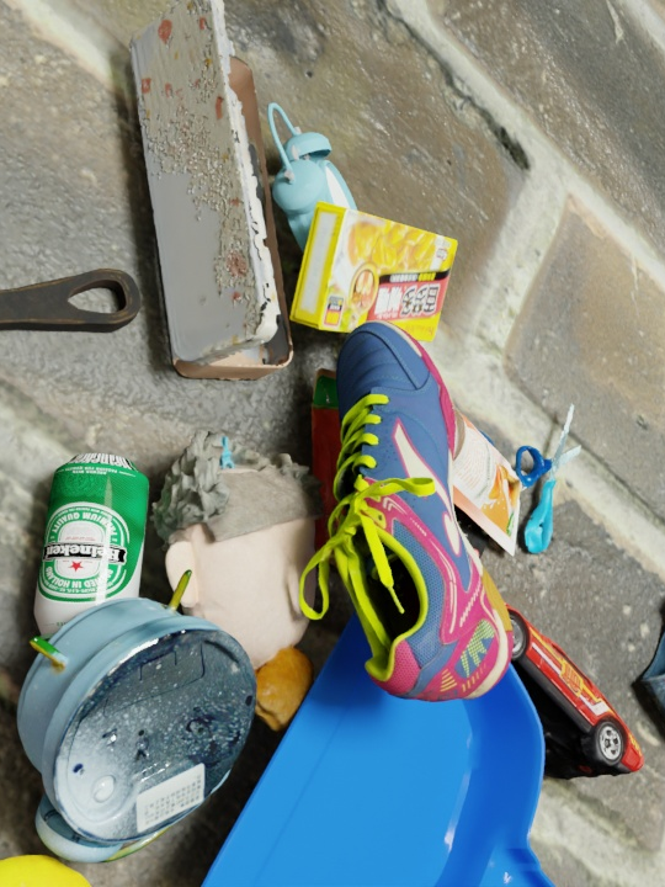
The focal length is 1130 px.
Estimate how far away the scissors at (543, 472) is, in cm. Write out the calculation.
Edge pixels: (573, 403), (525, 550)
True size across the line of sight: about 11.6 cm
Size in the image = sqrt((573 - 525)^2 + (550 - 403)^2) = 155 px
Distance = focal length * true size / size in the image = 1130 * 11.6 / 155 = 84.6 cm
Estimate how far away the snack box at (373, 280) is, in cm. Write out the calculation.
Edge pixels: (301, 260), (445, 298)
True size across the line of sight: about 9.8 cm
Size in the image = sqrt((445 - 301)^2 + (298 - 260)^2) = 149 px
Distance = focal length * true size / size in the image = 1130 * 9.8 / 149 = 74.3 cm
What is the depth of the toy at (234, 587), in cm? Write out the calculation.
Edge pixels: (281, 454), (272, 729)
True size across the line of sight: about 16.0 cm
Size in the image = sqrt((281 - 272)^2 + (729 - 454)^2) = 275 px
Distance = focal length * true size / size in the image = 1130 * 16.0 / 275 = 65.7 cm
